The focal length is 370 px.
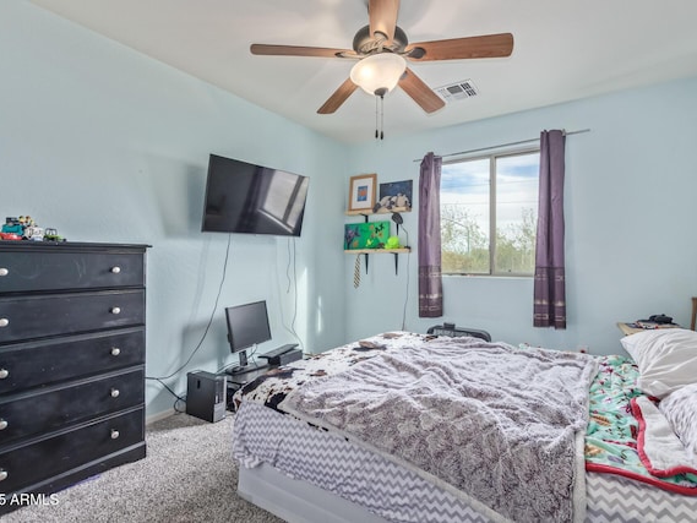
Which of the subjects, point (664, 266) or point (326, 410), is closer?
point (326, 410)

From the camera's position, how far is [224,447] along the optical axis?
2375 millimetres

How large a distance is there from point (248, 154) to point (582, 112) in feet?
9.69

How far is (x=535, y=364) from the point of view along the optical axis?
200 centimetres

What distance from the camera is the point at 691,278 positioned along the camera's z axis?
2.74m

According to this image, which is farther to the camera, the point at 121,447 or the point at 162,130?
the point at 162,130

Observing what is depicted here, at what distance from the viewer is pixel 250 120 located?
3.44m

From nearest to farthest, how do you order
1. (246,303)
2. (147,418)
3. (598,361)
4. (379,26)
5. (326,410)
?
(326,410) < (379,26) < (598,361) < (147,418) < (246,303)

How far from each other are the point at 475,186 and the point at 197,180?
2.60m

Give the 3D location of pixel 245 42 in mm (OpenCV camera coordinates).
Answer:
(-663, -1423, 2457)

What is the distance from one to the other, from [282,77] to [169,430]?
269cm

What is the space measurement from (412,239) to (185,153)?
7.63 ft

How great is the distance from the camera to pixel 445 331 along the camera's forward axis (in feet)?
11.8

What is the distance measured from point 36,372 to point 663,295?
4.10 metres

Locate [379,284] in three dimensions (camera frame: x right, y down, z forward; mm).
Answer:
(361, 270, 4309)

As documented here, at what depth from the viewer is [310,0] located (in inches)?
79.8

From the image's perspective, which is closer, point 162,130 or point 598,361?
point 598,361

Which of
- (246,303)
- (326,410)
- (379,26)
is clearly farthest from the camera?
(246,303)

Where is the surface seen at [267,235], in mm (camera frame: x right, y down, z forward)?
(-762, -244, 3591)

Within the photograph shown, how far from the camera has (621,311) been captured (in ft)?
9.74

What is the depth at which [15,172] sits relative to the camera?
7.11 ft

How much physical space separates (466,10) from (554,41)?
689mm

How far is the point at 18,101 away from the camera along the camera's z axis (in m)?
2.18
